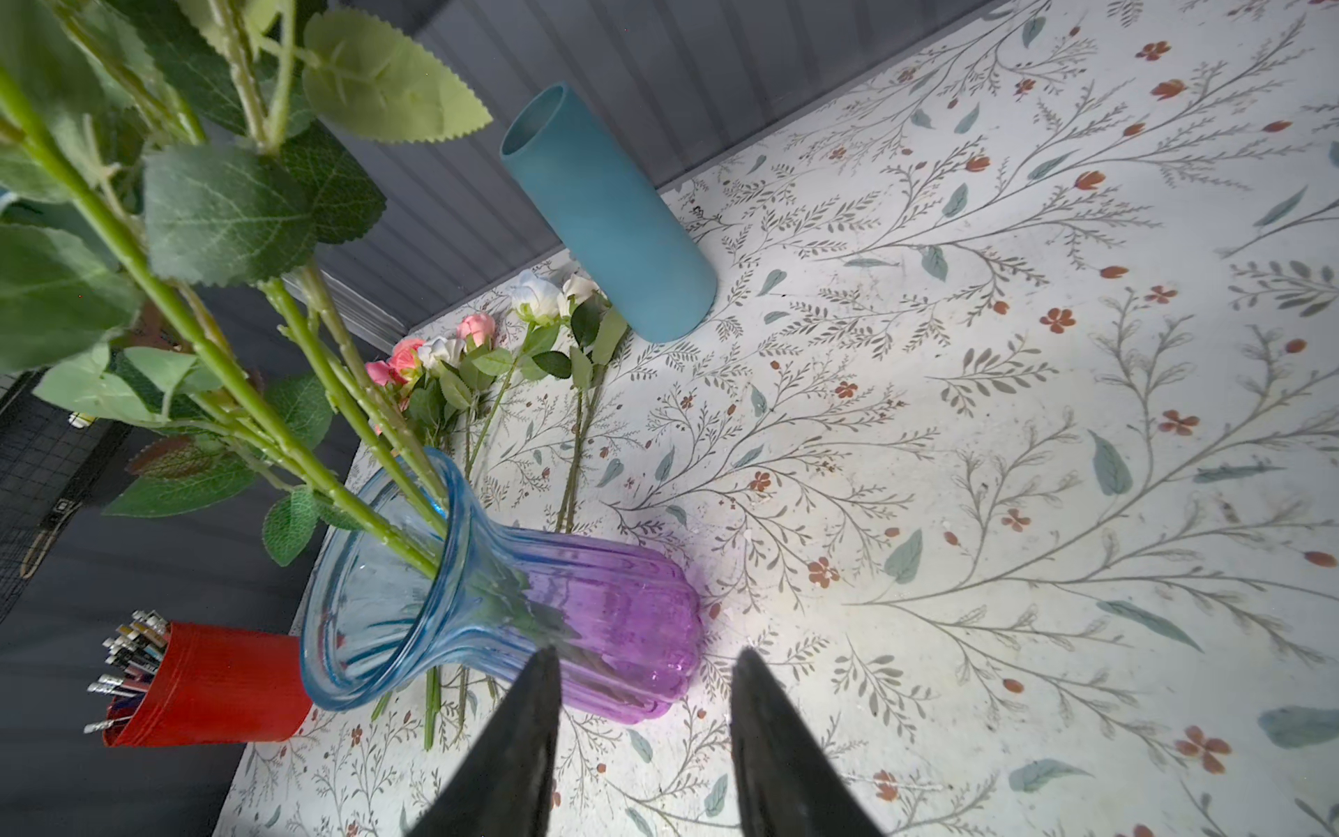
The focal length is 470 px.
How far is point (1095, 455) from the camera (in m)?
0.254
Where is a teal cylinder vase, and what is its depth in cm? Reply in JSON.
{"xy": [588, 187], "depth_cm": 34.9}
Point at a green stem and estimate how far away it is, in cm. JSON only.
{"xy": [272, 425], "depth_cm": 18.3}
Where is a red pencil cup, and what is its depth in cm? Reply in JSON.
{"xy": [225, 692], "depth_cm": 49.4}
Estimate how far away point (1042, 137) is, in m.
0.348
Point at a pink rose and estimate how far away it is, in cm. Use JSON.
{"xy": [476, 329], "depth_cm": 65.5}
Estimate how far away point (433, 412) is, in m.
0.603
